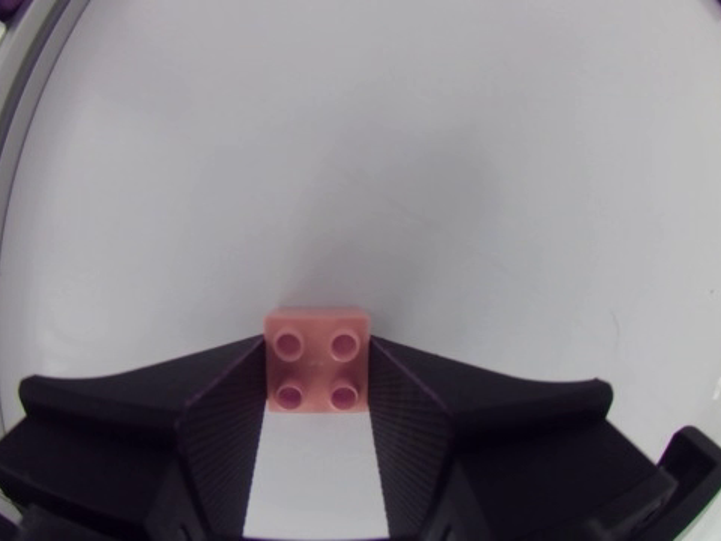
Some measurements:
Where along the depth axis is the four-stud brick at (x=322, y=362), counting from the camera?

9.5 centimetres

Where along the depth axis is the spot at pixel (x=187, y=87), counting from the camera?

11.2 centimetres

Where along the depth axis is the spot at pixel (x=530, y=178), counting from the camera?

12.3 centimetres

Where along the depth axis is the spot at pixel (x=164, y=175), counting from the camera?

11.2 centimetres

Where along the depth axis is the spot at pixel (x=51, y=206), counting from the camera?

10.8 centimetres

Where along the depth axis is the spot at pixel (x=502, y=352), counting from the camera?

12.3 centimetres

